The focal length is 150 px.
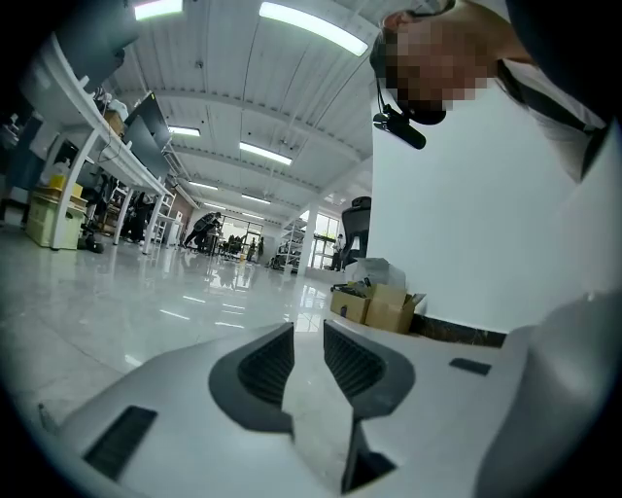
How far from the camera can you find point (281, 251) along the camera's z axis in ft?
17.614

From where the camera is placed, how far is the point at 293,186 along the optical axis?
4970 mm

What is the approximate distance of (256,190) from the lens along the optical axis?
5586 millimetres

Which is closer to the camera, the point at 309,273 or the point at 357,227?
the point at 357,227

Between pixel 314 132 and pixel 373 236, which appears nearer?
pixel 373 236

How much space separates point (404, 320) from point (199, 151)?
5.735m

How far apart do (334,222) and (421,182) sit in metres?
4.528

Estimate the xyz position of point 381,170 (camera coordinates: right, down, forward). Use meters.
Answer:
(0.584, -0.663, 1.072)

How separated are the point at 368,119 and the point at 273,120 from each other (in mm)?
1815

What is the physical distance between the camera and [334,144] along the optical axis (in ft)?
9.022

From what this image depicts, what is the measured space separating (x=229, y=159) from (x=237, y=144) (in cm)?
75.5

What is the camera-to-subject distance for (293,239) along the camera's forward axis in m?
5.188

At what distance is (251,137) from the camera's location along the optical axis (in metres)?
2.923

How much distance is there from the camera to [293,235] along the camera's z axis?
5206mm

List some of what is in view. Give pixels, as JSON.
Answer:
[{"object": "plain white wall", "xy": [457, 225]}]

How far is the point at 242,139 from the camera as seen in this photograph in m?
2.990

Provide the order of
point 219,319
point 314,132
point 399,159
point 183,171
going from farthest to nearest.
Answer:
point 183,171
point 314,132
point 399,159
point 219,319

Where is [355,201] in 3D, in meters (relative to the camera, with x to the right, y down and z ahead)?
(0.585, -0.645, 1.870)
